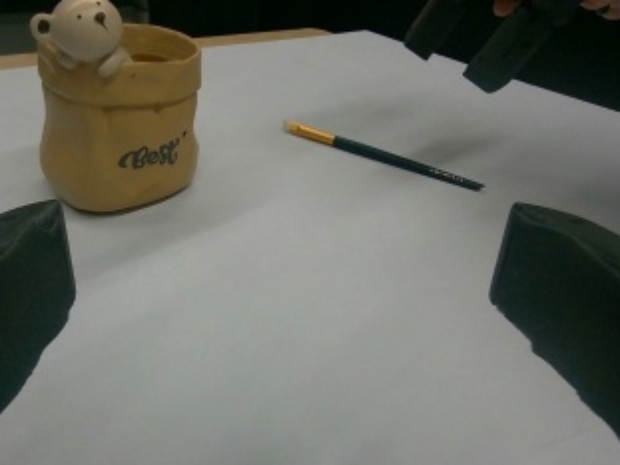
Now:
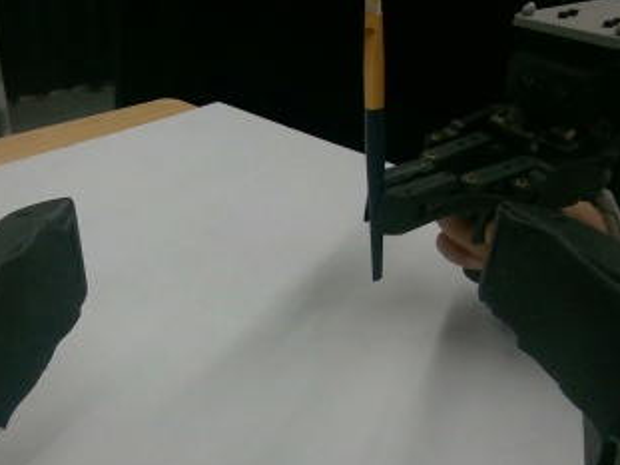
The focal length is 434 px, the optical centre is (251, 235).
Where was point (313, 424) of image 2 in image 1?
[472, 254]
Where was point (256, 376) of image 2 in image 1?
[413, 213]
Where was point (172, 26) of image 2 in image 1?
out of view
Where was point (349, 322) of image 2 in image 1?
[508, 196]
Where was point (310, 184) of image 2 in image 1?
[462, 97]
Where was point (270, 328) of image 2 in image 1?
[425, 186]
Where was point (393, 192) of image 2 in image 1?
moved
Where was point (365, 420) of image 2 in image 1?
hidden
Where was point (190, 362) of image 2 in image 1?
[350, 193]
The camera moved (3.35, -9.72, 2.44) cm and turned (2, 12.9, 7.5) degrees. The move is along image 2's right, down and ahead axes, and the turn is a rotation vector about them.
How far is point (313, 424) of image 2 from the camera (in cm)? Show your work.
In image 1: (472, 254)
Lens distortion: small
With the camera's turn undone = (472, 254) rotated by (-2, -12.9, -7.5) degrees = (362, 246)
Disparity in y = 246 - 424 = -178 px
Pixels from centre = 246 - 235 = 11 px
Depth = (focal length · move down - pixels from centre · move ahead) / disparity = (434 · (-9.72) - 11 · 2.44) / (-178) = (-4218.48 - 26.84) / (-178) = -4245.32 / (-178) = 23.9 cm
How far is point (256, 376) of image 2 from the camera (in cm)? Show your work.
In image 1: (413, 213)
Lens distortion: small
With the camera's turn undone = (413, 213) rotated by (-2, -12.9, -7.5) degrees = (306, 215)
Disparity in y = 215 - 376 = -161 px
Pixels from centre = 215 - 235 = -20 px
Depth = (focal length · move down - pixels from centre · move ahead) / disparity = (434 · (-9.72) - (-20) · 2.44) / (-161) = (-4218.48 - (-48.8)) / (-161) = -4169.68 / (-161) = 25.9 cm
